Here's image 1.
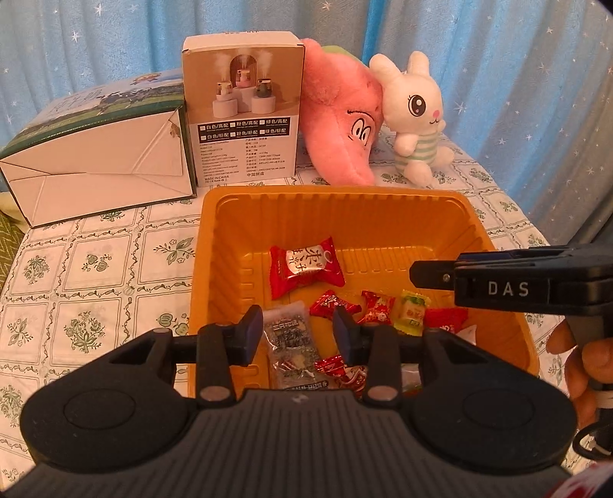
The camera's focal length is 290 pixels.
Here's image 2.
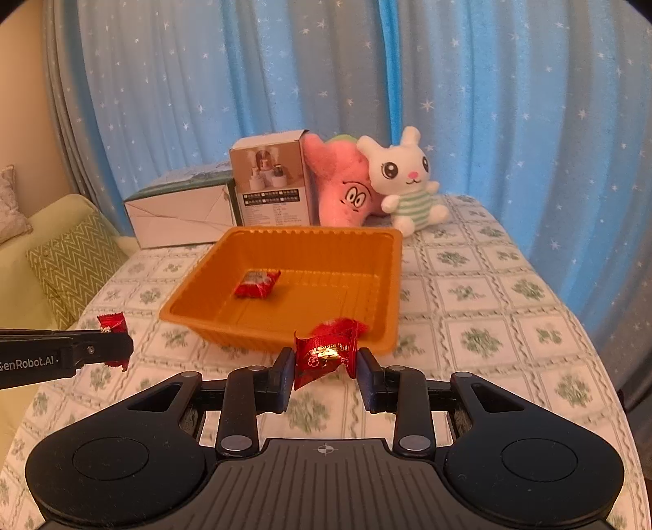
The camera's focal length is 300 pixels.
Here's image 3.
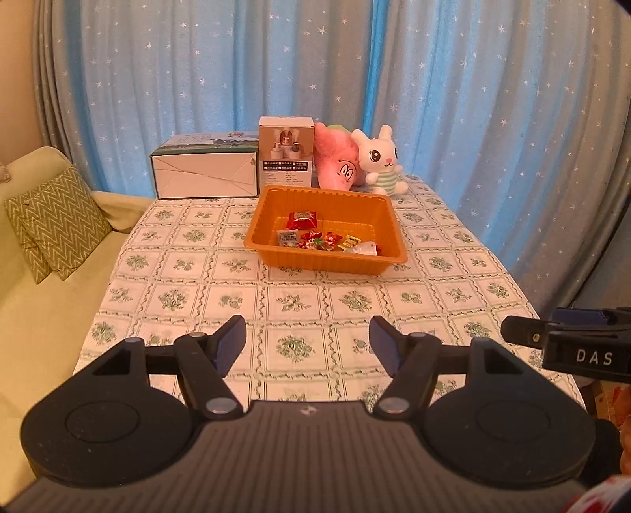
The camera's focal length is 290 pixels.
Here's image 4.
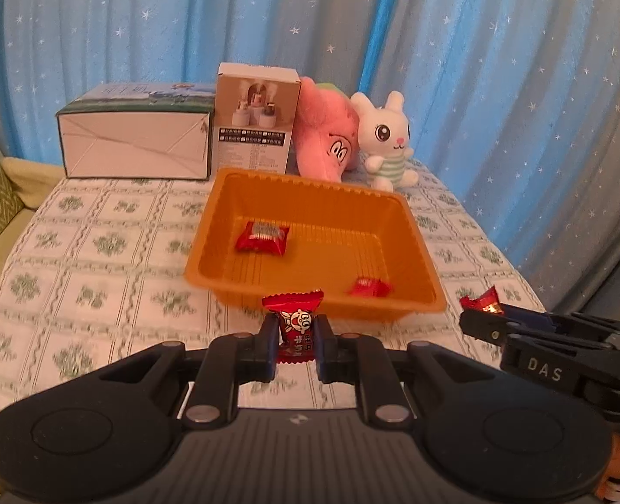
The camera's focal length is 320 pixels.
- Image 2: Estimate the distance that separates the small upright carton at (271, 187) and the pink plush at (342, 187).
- 13.1 cm
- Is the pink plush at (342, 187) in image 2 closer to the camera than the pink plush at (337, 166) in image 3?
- yes
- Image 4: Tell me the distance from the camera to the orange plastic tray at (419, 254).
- 38.7 cm
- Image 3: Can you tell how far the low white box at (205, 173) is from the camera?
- 67.9 cm
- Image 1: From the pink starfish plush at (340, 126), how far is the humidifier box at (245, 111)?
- 12.4 cm
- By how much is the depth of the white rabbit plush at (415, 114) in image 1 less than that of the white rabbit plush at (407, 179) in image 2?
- 15.6 cm
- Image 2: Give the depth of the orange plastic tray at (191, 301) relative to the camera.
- 37.2 cm
